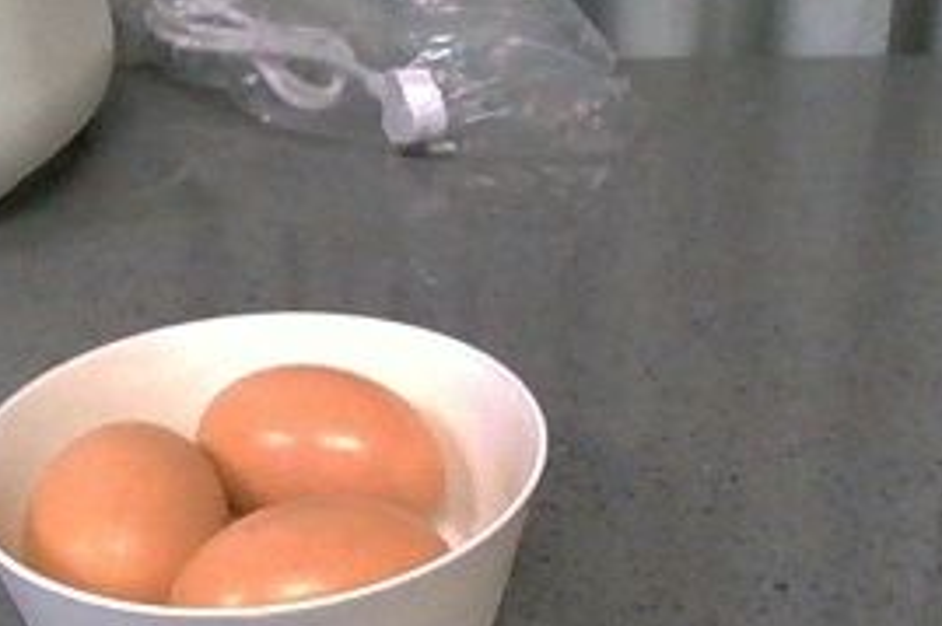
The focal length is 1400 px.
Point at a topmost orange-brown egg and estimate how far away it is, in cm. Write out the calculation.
Position in the image: (306, 428)
Edge pixels: (197, 438), (435, 438)
Apparent size = 435 − 197 = 238 px
Actual size ≈ 5.2 cm
Distance from the camera = focal length × actual size ÷ apparent size = 1400 × 5.2 ÷ 238 = 30.6 cm
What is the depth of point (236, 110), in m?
0.630
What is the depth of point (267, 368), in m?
0.319
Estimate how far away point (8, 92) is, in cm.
47.7
